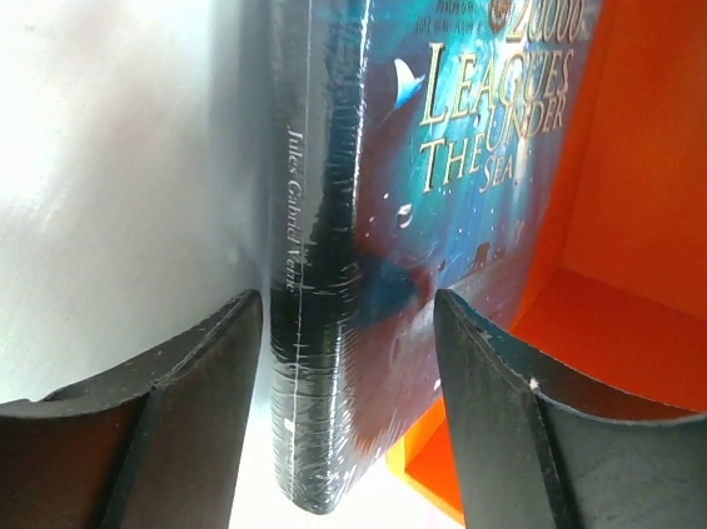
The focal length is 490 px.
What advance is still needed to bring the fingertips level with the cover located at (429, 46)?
Approximately 3.2 centimetres

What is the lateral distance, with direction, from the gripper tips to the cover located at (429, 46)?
Right: 2.1 centimetres

